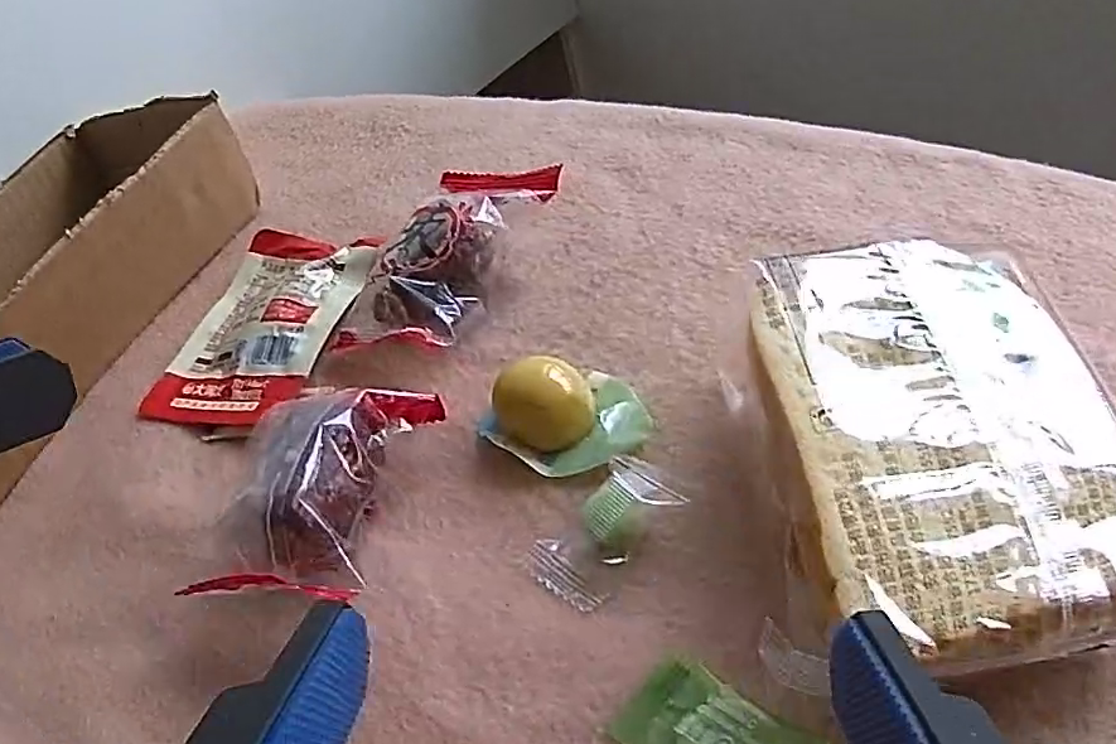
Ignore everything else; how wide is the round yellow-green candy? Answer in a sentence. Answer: The real-world width of the round yellow-green candy is close to 28 millimetres.
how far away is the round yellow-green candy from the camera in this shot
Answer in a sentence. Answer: In this image, the depth of the round yellow-green candy is roughly 210 millimetres.
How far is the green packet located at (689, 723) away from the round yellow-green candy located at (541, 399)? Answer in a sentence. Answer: Taking depth into account, the green packet located at (689, 723) and the round yellow-green candy located at (541, 399) are 95 millimetres apart.
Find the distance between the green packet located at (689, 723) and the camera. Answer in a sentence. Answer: The green packet located at (689, 723) appears at a camera distance of 154 millimetres.
